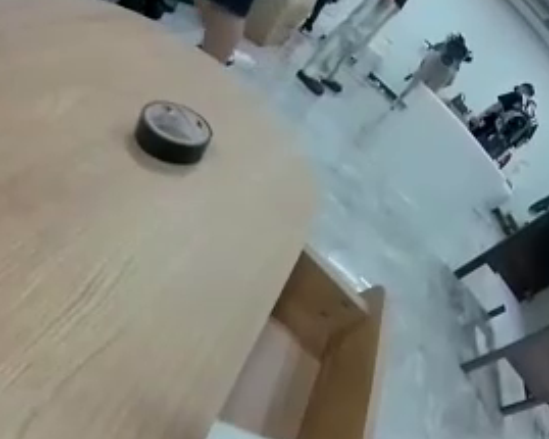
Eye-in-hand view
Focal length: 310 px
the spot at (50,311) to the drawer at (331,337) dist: 31 cm
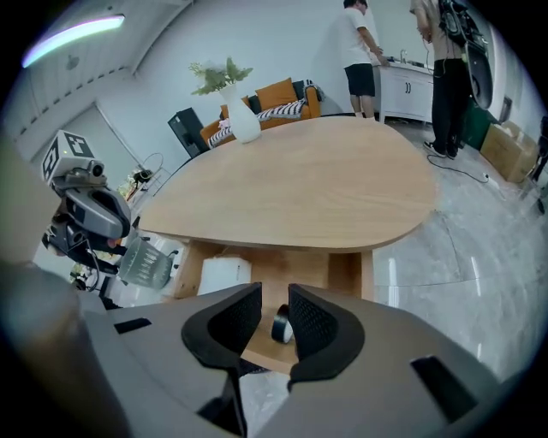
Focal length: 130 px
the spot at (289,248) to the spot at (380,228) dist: 10 cm
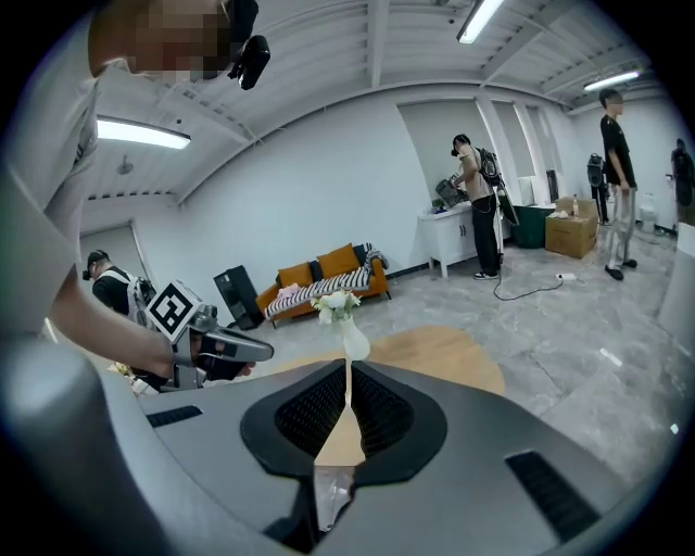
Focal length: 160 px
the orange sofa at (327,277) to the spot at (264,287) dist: 121 cm
